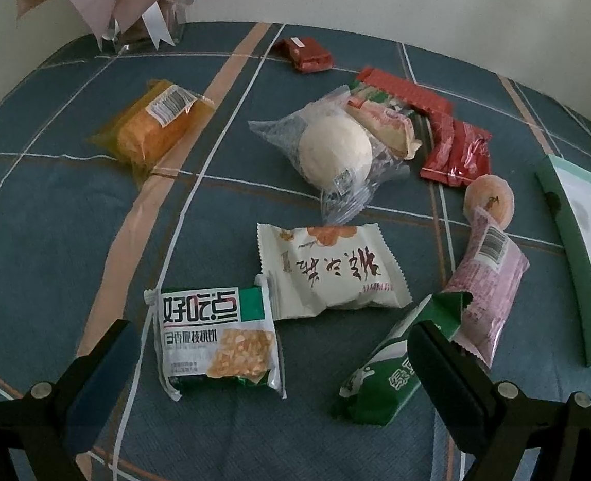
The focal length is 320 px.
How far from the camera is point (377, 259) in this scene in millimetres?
190

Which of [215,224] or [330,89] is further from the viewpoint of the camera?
[330,89]

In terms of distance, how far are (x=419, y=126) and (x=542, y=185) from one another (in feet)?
0.537

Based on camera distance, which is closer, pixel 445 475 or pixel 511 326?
pixel 445 475

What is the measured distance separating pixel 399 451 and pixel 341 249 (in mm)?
127

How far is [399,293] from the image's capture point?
184 mm

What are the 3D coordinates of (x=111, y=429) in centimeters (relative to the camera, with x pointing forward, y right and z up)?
(13.3, -10.2, -10.9)

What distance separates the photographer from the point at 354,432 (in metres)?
0.148

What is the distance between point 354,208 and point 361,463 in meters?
0.164

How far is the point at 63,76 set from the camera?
34.1 centimetres

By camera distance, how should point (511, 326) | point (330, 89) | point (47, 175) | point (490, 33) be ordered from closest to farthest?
point (511, 326)
point (47, 175)
point (330, 89)
point (490, 33)

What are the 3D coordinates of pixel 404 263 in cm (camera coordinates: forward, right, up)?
(21.0, 7.6, -1.6)

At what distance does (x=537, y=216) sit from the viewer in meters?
0.249

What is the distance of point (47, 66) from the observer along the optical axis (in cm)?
37.0

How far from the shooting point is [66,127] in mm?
270

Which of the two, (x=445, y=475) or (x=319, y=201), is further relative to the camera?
(x=319, y=201)

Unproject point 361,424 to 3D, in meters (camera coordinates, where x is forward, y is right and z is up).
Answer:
(0.145, 0.036, -0.097)

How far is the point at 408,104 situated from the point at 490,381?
312 mm

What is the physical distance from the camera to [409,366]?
0.133 m

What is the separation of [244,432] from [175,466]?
44mm

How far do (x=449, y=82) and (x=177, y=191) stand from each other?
0.394 meters

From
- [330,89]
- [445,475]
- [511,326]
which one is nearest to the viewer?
[445,475]

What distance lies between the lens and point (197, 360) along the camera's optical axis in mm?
142
